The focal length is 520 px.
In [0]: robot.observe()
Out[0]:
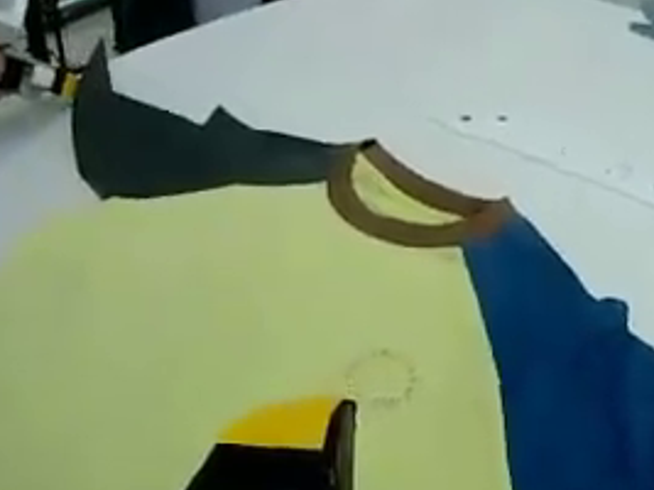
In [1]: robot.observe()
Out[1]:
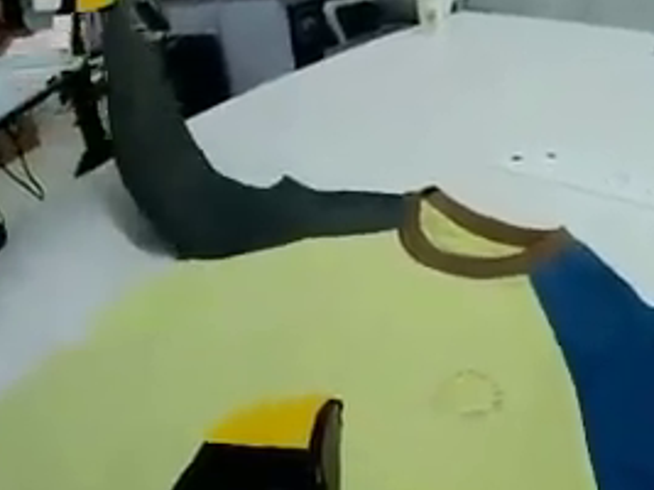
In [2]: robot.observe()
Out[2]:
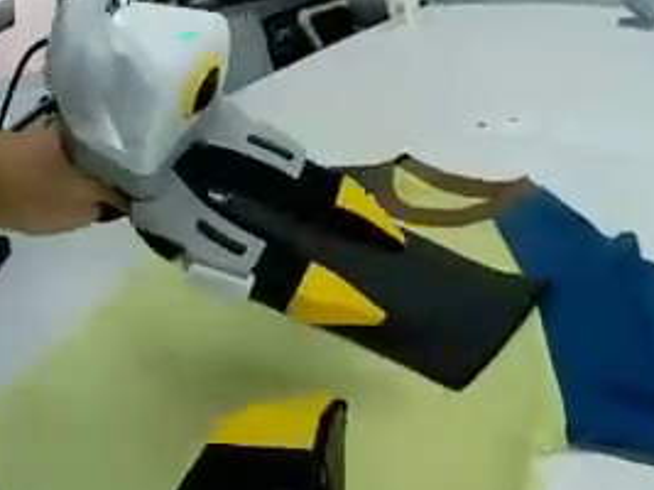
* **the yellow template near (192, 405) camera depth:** 12.0 inches
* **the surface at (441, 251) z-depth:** 13.9 inches
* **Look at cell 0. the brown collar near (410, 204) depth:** 13.7 inches
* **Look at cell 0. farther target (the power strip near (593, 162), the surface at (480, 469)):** The power strip near (593, 162)
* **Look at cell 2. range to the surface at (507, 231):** 13.7 inches
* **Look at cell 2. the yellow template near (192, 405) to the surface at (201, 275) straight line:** 4.3 inches
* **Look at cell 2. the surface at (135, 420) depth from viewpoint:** 12.1 inches
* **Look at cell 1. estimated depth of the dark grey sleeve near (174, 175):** 18.2 inches
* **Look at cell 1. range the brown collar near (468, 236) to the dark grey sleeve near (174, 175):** 10.6 inches
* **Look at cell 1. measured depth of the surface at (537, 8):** 86.4 inches
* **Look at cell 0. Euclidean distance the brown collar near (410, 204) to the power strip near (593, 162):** 6.5 inches
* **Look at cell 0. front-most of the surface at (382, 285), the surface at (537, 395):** The surface at (537, 395)
